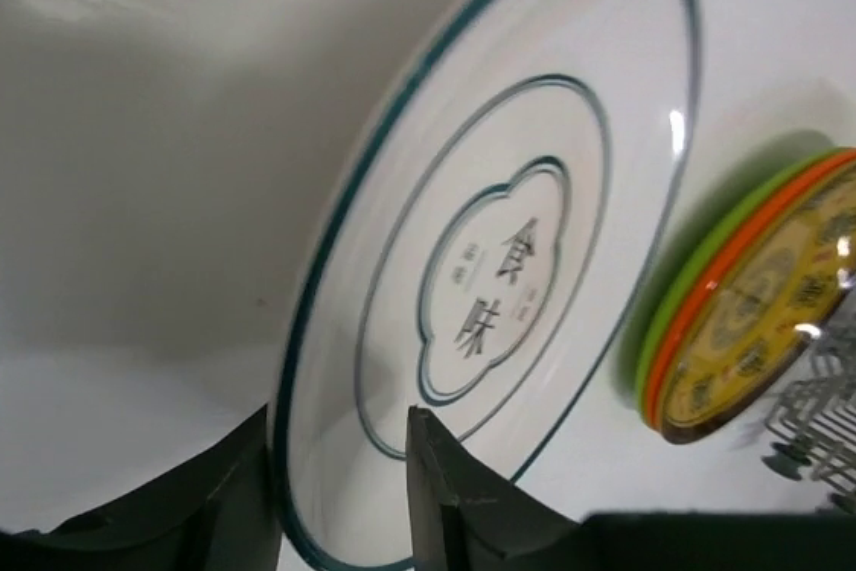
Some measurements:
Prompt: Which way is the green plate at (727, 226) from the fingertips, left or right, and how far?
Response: Just about 14.5 cm to the right.

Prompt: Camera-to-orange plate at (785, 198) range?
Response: 22.2 cm or so.

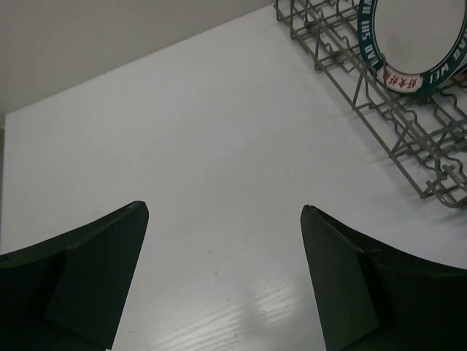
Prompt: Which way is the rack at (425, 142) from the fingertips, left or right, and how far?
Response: Just about 23.1 cm to the right.

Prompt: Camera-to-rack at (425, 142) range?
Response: 33.4 cm or so.

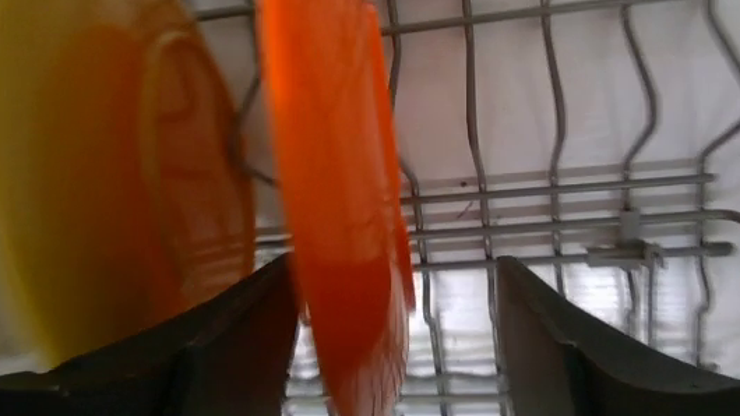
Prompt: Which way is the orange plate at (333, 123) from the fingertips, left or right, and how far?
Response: Just about 1.0 cm to the left.

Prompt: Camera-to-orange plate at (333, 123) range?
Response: 10.1 cm or so.

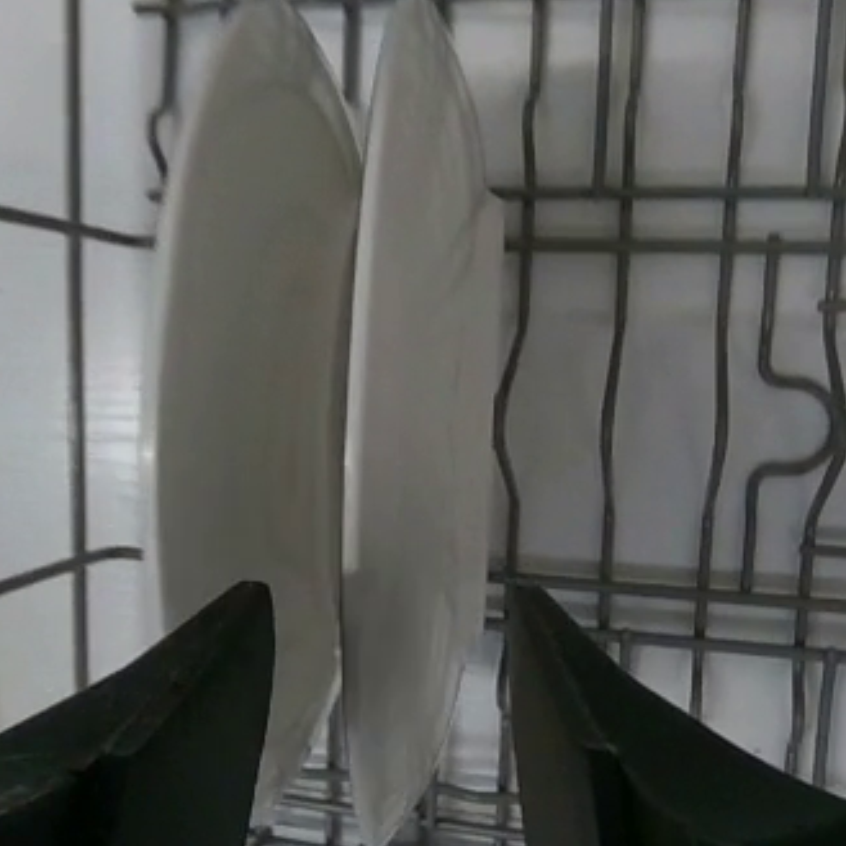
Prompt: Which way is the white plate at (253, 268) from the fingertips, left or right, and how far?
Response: Just about 2.3 cm to the left.

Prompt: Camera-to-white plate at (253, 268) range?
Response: 16.4 cm or so.

